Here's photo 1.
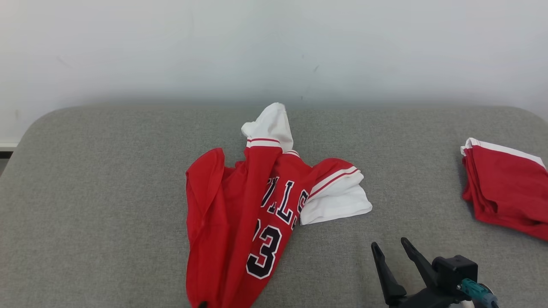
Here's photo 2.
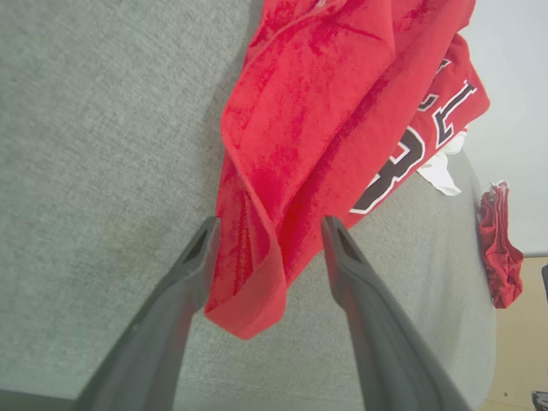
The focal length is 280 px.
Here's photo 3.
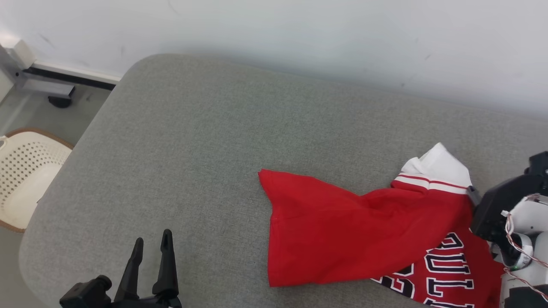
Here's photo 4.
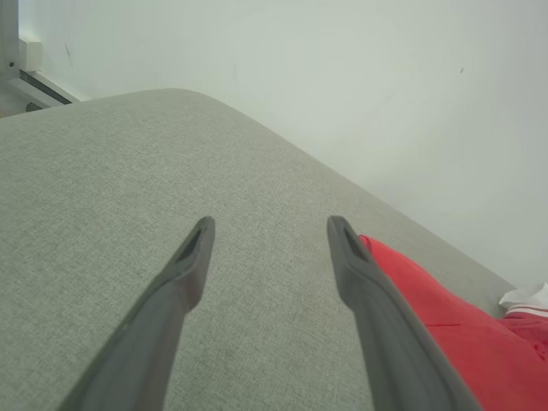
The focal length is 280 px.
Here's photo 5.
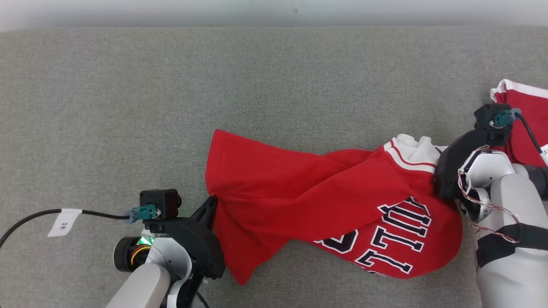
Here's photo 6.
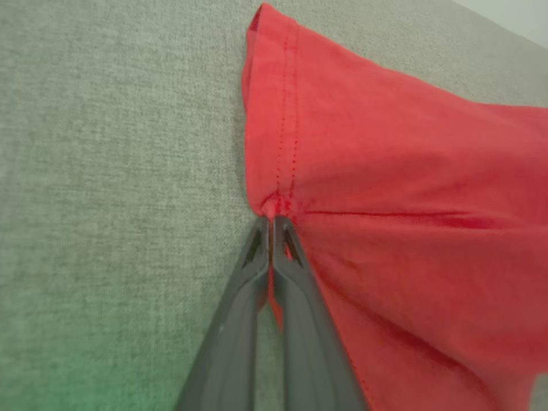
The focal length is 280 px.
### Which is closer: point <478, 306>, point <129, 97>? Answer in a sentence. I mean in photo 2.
Point <129, 97> is closer.

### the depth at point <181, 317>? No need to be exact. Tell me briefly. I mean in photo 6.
8 centimeters.

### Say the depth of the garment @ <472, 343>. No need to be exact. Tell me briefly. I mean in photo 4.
Somewhere near 23 centimeters.

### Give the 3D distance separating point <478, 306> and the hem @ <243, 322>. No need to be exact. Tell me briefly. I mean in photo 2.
Approximately 50 centimeters.

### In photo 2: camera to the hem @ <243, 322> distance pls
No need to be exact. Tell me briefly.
About 13 centimeters.

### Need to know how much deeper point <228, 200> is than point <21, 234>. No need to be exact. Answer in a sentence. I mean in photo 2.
It's 5 centimeters deeper.

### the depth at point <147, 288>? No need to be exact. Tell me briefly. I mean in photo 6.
8 centimeters.

